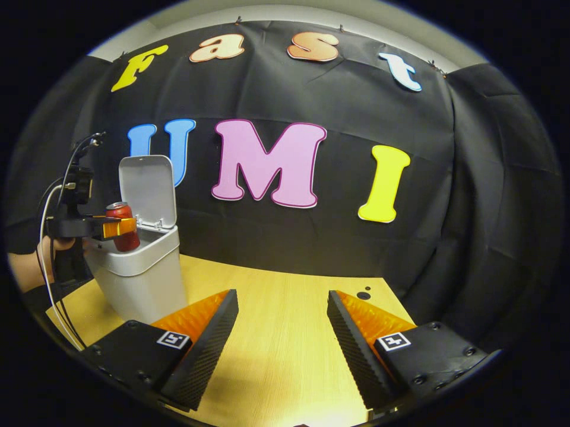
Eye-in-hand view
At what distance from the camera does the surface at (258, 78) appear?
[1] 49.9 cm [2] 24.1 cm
1
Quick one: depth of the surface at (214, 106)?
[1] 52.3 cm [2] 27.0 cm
1
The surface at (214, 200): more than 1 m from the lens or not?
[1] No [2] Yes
1
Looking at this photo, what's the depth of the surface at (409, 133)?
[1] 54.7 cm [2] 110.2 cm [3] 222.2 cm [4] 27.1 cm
1
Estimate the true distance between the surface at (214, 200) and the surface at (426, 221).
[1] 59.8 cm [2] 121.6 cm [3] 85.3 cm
3
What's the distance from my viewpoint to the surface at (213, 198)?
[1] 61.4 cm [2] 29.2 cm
1
